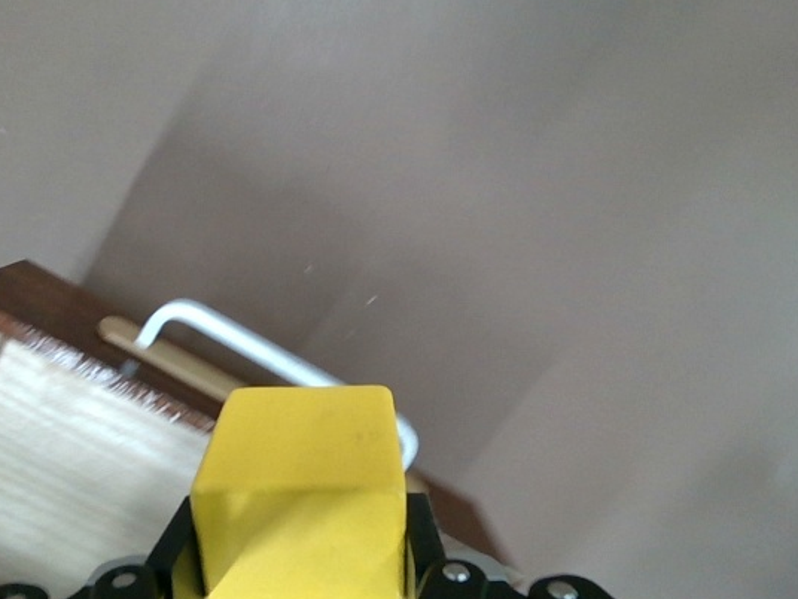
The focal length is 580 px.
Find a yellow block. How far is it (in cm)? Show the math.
Location: (302, 474)
Edges: (192, 518), (407, 515)
Span in pixels = sqrt((407 - 192)**2 + (518 - 515)**2) = 215 px
True span ~ 4.9 cm
Distance = focal length * true span / span in pixels = 580 * 4.9 / 215 = 13.2 cm
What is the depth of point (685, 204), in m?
0.440
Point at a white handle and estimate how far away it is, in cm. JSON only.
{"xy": [235, 338], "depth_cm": 30.6}
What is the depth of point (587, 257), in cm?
44.8
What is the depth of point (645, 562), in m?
0.547
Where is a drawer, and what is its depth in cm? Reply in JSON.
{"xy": [27, 431], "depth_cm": 33.2}
